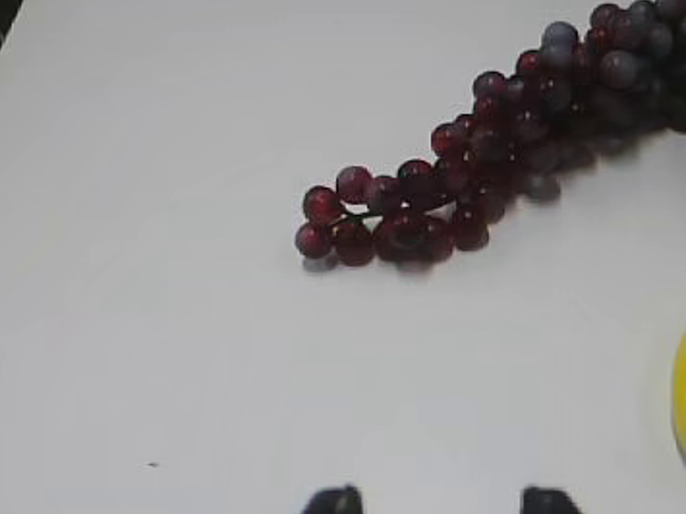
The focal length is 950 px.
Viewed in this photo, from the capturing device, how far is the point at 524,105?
1.319 ft

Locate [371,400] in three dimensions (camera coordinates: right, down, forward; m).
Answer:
(0.011, 0.057, 0.371)

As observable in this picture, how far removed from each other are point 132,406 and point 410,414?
0.371 ft

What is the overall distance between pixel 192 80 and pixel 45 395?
19.7cm

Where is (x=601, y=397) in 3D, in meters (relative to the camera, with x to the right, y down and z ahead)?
(0.099, 0.053, 0.354)

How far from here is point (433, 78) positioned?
0.487 metres

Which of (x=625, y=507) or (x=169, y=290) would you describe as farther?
(x=169, y=290)

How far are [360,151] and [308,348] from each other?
0.116m

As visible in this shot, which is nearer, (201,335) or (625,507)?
(625,507)

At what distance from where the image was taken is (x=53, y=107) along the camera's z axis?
0.524m

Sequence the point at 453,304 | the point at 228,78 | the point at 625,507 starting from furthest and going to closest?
1. the point at 228,78
2. the point at 453,304
3. the point at 625,507

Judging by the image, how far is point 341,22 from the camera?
53.0cm

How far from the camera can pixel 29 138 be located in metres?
0.510

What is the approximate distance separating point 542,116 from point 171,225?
17.7 centimetres

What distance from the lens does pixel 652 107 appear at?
42.1cm

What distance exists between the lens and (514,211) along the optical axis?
1.387ft

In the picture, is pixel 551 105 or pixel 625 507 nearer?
pixel 625 507

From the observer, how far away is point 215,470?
363 millimetres

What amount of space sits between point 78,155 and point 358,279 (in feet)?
0.565

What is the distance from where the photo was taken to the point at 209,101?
1.662 ft

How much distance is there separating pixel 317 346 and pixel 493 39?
8.09 inches

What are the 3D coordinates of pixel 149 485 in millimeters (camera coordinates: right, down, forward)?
(-73, 87, 363)

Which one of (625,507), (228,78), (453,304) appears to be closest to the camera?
(625,507)
